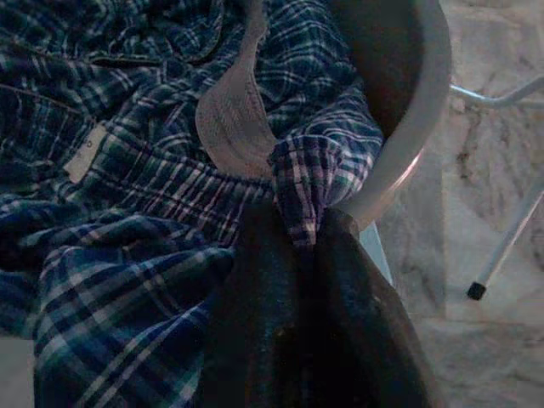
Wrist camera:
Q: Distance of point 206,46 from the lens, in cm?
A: Point 206,46 sits about 22.0 centimetres away.
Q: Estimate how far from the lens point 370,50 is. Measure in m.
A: Roughly 0.202 metres from the viewpoint.
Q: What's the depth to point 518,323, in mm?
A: It's roughly 653 millimetres from the lens.
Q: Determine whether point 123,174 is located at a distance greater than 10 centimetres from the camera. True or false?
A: True.
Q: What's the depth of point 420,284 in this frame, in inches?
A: The depth is 27.2 inches.
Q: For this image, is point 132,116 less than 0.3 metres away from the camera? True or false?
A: True.
